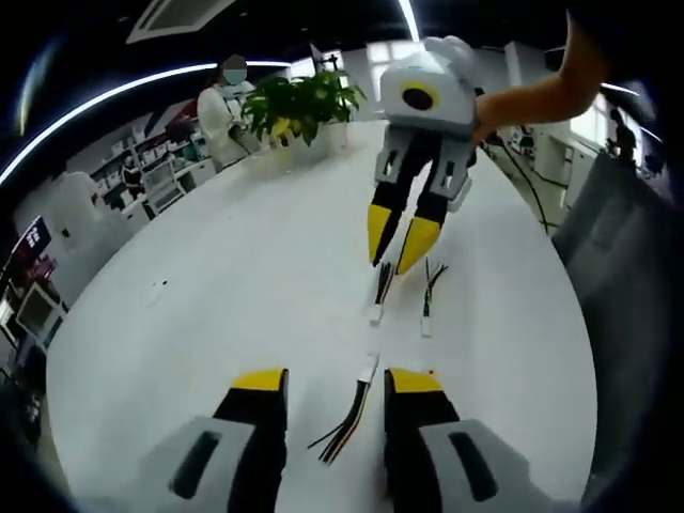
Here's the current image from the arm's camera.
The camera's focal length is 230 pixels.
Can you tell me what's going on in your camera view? Your gripper is over a white table with short wired connectors on it, while another gripper reaches down towards them and a leafy plant and people are in the background.
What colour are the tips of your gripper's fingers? Yellow
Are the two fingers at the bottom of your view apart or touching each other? They are apart, with a gap between them.
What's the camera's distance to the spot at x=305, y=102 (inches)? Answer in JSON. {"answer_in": 19.9}
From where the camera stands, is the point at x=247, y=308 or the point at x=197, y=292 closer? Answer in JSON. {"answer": "point at x=247, y=308"}
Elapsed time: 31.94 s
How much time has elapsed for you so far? 31.94 s have elapsed.
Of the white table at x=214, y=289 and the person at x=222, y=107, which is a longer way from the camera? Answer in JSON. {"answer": "person"}
